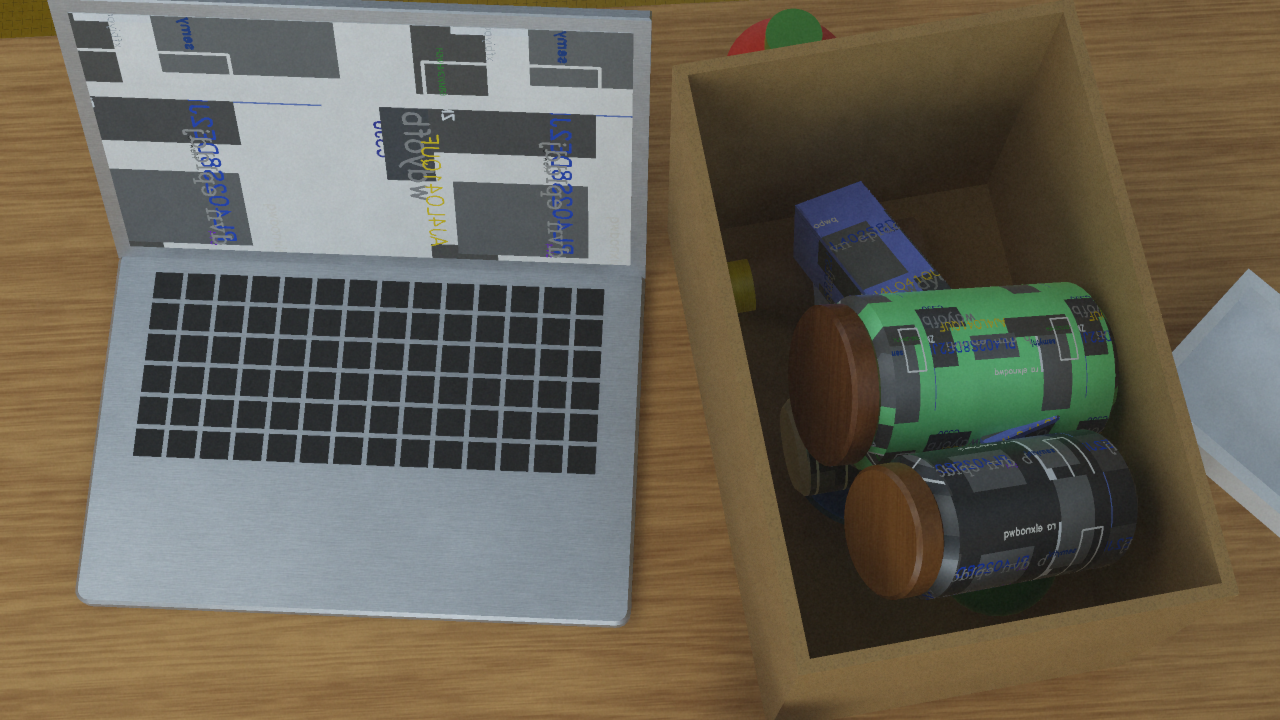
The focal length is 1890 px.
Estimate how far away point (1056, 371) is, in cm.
91.2
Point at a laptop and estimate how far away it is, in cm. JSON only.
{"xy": [367, 306], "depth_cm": 110.1}
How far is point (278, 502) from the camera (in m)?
1.066
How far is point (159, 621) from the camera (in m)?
1.058
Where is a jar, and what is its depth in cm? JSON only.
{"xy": [990, 515], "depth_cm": 84.9}
